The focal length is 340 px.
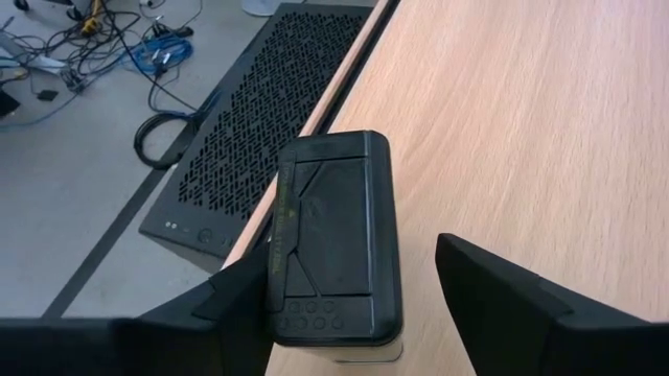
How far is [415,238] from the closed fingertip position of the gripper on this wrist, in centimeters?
5.9

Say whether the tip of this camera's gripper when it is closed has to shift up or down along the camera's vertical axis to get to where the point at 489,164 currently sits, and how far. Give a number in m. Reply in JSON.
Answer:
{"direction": "up", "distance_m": 0.033}

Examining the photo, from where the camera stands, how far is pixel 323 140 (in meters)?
0.096

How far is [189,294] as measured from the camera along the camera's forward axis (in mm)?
66

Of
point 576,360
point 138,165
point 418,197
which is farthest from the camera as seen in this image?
point 138,165

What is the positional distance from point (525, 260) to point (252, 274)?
0.416ft

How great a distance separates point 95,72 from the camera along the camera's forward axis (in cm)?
174.4

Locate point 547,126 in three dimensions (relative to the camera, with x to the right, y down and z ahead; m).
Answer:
(0.113, -0.035, 0.180)

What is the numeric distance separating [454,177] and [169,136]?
1495 millimetres

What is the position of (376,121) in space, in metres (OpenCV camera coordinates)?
(0.023, -0.041, 0.200)

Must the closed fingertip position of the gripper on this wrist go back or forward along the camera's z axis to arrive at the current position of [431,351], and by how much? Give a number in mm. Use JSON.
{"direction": "forward", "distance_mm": 29}

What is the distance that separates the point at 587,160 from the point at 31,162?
2.018 meters

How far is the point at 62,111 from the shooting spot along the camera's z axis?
164.4 centimetres

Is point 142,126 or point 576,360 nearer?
point 576,360

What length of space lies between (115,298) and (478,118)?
1309 millimetres

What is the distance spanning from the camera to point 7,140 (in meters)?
1.606

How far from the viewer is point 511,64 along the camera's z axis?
0.205 meters

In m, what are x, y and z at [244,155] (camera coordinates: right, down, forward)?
(-0.159, -0.061, 0.577)

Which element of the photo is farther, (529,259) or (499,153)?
(499,153)

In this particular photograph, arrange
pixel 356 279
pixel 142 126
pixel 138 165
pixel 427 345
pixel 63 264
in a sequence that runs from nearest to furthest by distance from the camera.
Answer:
pixel 356 279
pixel 427 345
pixel 63 264
pixel 138 165
pixel 142 126

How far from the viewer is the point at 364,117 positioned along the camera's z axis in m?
0.203

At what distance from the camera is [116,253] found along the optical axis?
121.1cm

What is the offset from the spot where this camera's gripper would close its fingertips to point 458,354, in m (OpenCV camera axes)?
(0.039, 0.047, 0.027)

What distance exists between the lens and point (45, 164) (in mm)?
1491

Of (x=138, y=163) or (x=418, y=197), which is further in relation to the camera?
(x=138, y=163)

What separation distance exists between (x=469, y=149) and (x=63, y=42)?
2.549m

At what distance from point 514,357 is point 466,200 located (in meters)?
0.107
